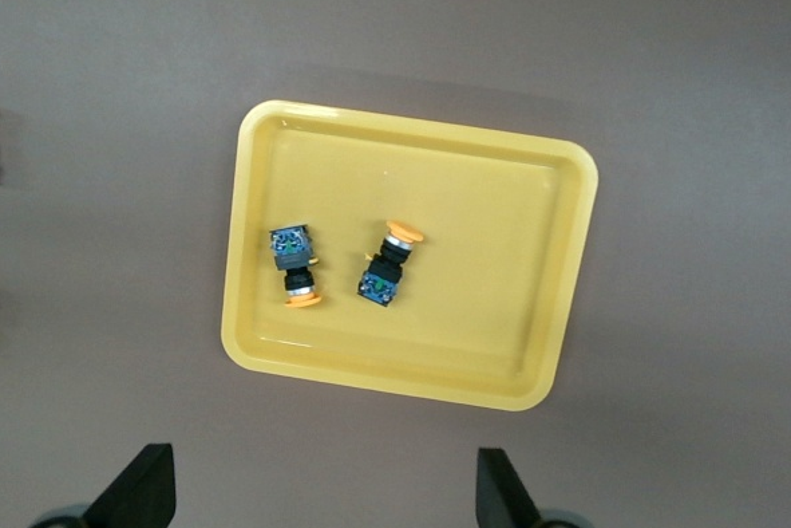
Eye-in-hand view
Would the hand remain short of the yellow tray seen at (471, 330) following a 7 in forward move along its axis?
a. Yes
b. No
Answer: a
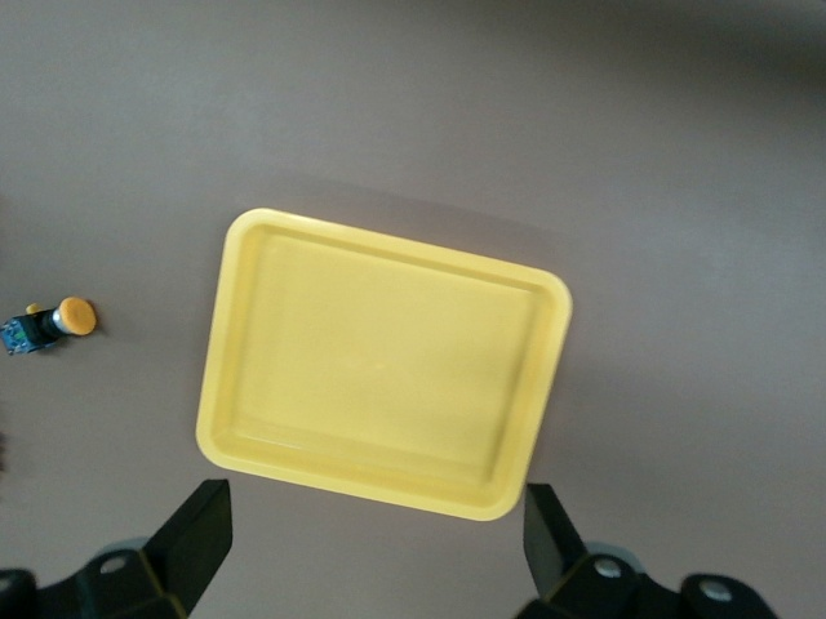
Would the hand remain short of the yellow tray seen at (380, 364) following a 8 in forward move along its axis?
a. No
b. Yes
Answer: b
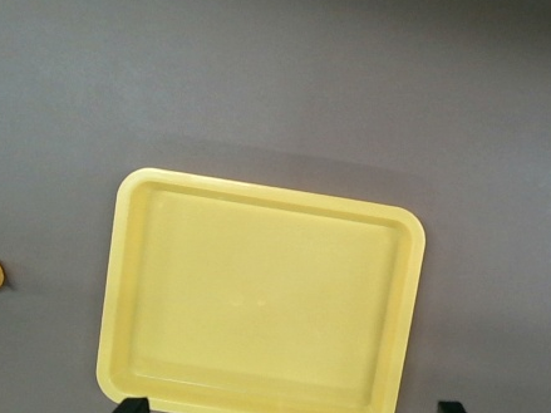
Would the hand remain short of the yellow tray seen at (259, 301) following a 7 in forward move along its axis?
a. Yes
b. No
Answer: a
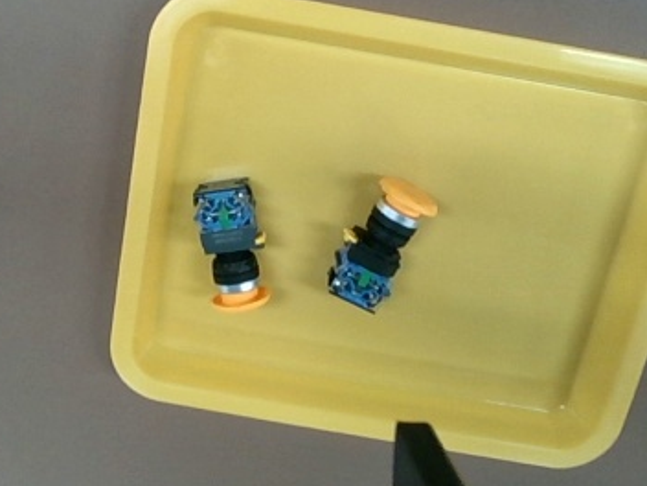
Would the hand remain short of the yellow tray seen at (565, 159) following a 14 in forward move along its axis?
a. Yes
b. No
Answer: b
